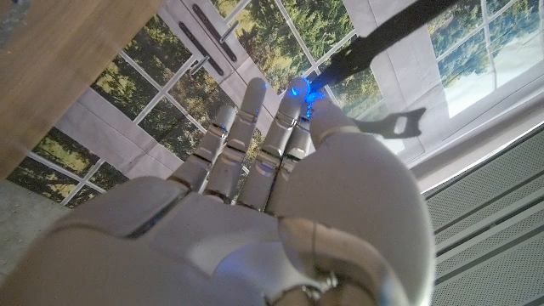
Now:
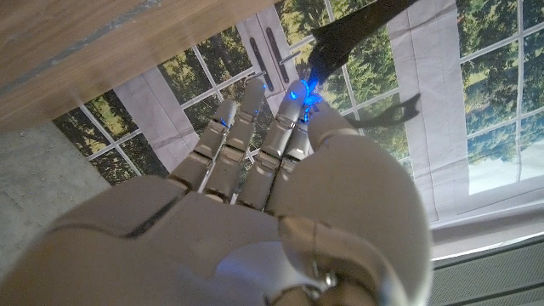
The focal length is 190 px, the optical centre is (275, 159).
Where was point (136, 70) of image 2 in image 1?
[67, 100]
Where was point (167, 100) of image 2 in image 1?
[117, 120]
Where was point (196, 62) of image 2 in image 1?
[131, 69]
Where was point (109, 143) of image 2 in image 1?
[77, 182]
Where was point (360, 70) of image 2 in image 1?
[309, 22]
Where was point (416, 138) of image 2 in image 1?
[385, 79]
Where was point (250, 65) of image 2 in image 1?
[189, 53]
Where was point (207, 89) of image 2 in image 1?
[154, 95]
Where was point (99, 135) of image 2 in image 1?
[64, 177]
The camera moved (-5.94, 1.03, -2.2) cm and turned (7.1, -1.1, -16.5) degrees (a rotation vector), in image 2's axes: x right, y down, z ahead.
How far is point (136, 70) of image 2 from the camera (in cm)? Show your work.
Match in image 1: (67, 100)
Lens distortion: small, but non-square pixels can throw off triangulation
Estimated depth ≈ 45.7 cm
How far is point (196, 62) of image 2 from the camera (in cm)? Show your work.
Match in image 1: (131, 69)
Lens distortion: small, but non-square pixels can throw off triangulation
Estimated depth ≈ 48.8 cm
